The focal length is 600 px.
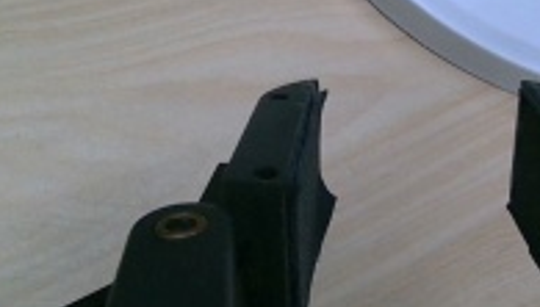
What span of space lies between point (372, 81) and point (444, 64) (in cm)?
2.6

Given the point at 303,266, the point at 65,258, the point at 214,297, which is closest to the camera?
the point at 214,297

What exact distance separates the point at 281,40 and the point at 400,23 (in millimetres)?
39

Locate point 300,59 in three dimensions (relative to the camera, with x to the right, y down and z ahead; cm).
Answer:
(0.9, -2.8, 17.8)

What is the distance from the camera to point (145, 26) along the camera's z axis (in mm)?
177

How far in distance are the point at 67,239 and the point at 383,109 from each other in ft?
0.289

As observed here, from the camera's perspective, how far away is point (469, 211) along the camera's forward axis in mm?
160

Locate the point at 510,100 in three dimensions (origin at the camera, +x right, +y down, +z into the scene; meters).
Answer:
(0.076, -0.017, 0.180)

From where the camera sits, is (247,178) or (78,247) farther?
(78,247)

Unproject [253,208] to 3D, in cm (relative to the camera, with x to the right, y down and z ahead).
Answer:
(-0.2, 0.7, 8.1)

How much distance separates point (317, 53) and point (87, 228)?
0.079m

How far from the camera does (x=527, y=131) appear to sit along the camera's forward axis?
97 millimetres

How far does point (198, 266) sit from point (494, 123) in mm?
131

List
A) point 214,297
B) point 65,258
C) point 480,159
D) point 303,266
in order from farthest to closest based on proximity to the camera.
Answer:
point 480,159 → point 65,258 → point 303,266 → point 214,297

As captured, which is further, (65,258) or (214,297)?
(65,258)

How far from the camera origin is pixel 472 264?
0.503 feet

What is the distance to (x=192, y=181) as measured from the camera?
157mm

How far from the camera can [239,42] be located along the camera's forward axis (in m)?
0.178

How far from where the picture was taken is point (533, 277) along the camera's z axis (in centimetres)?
15.3

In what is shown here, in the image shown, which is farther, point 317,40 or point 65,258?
point 317,40

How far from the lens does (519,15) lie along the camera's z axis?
0.184 m

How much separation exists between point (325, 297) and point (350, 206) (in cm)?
2.5

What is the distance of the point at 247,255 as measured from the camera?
0.083 metres
